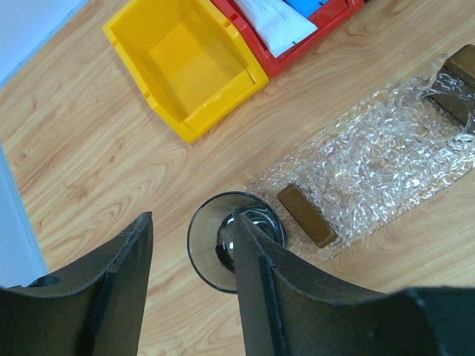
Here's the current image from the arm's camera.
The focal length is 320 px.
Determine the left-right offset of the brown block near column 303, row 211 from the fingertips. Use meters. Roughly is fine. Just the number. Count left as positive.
-0.09
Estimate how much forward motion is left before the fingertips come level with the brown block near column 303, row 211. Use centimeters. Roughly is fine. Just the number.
7
